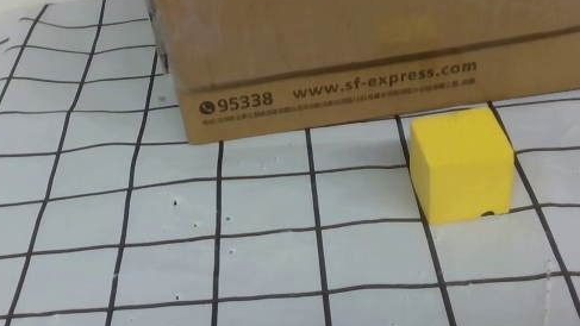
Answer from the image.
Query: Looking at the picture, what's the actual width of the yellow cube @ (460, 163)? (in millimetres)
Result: 48 millimetres
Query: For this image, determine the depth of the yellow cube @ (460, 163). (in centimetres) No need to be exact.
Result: 30 centimetres
